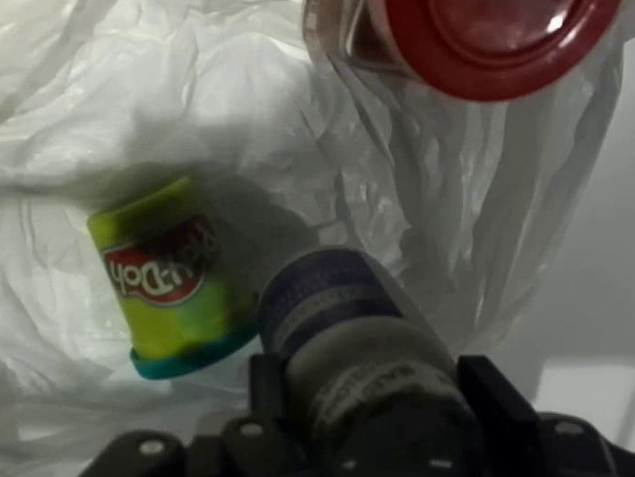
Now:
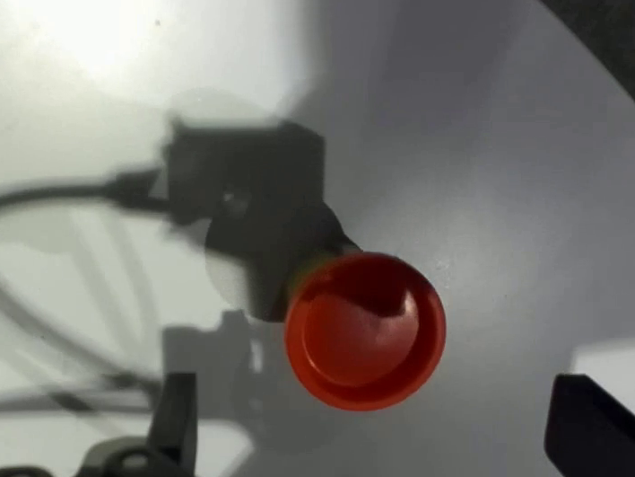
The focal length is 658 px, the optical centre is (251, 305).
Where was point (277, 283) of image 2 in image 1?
out of view
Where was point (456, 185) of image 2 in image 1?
out of view
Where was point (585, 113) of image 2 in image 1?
out of view
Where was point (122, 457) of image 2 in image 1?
on the gripper
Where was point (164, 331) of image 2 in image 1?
out of view
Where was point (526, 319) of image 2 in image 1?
out of view
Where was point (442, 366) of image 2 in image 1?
out of view
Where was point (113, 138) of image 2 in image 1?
out of view
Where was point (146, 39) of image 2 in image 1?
out of view
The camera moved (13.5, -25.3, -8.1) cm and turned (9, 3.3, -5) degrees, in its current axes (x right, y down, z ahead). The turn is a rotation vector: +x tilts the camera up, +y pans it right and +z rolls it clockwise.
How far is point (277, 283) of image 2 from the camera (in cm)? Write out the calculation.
Match in image 1: out of view, so can't triangulate
Depth ≈ 25.4 cm
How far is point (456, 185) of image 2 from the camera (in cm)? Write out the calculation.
Match in image 1: out of view, so can't triangulate
Depth ≈ 24.8 cm
